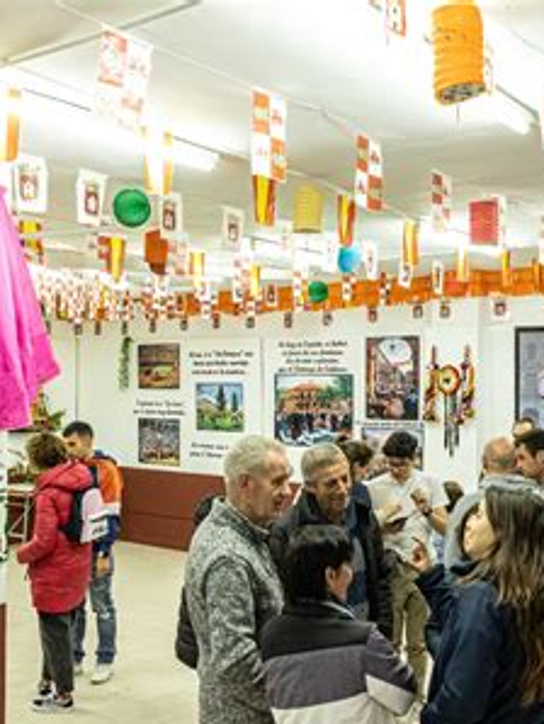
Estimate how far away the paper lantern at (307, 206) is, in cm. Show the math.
Opposite edges: (308, 184), (307, 233)
Real size ≈ 24.6 cm
Size in the image = sqrt((308 - 307)^2 + (233 - 184)^2) = 49 px
Focal length ≈ 870 px
Distance from the camera = focal length * real size / size in the image = 870 * 24.6 / 49 = 436.8 cm
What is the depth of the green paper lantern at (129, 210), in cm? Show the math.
Opposite edges: (131, 186), (131, 228)
Real size ≈ 20.7 cm
Size in the image = 228 - 186 = 42 px
Distance from the camera = focal length * real size / size in the image = 870 * 20.7 / 42 = 428.8 cm
